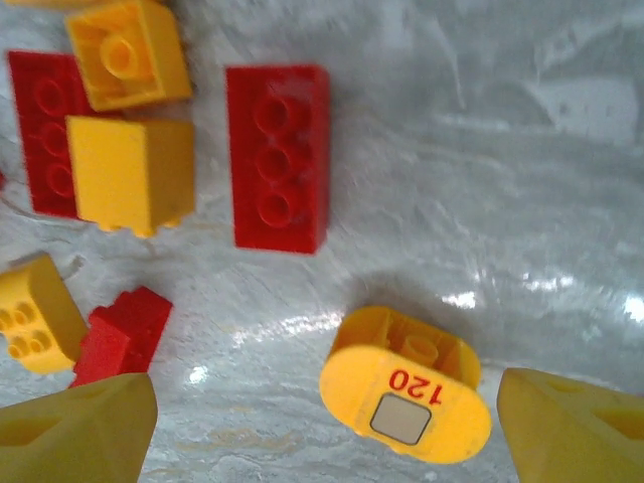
pre-approach fingertip alignment for the square orange-yellow brick at column 126, row 42: 70 mm to the left and 77 mm up
remaining TCP advance to the square orange-yellow brick at column 126, row 42: 84 mm
